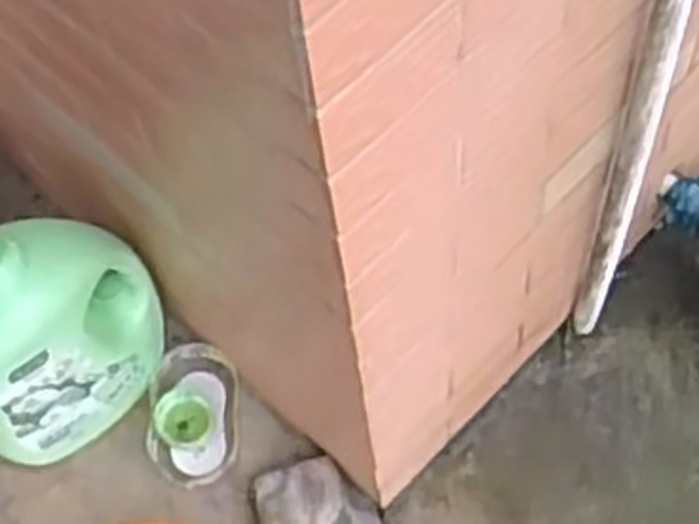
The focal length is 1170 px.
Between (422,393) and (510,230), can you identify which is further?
(422,393)

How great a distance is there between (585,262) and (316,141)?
575 mm

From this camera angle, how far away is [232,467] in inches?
46.29

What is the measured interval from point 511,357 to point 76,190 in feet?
1.518

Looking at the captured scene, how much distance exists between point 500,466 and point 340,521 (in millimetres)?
174

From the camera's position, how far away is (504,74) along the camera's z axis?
0.702 meters

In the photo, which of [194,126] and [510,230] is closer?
[194,126]

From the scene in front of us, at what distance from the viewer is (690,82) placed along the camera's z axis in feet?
3.294

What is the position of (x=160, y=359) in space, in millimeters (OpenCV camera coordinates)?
(-194, 100, 1206)

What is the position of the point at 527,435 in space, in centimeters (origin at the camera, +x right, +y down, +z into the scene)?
(17.9, 17.4, 120.1)

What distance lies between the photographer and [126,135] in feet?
2.839

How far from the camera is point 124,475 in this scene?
3.897 feet

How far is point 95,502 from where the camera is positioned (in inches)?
46.52

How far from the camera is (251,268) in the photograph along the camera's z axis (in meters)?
0.906

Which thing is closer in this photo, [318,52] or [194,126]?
[318,52]

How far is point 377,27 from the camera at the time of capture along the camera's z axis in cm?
54.9

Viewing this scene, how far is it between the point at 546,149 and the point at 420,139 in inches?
7.86

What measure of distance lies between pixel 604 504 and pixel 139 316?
489mm

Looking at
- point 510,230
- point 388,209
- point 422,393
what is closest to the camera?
point 388,209

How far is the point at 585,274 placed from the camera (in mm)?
1125

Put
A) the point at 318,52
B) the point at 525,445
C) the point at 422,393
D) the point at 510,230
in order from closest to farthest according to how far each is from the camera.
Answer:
the point at 318,52 < the point at 510,230 < the point at 422,393 < the point at 525,445

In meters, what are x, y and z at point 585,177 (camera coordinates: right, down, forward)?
(0.193, -0.069, 0.960)

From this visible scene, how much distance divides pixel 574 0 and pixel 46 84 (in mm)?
432
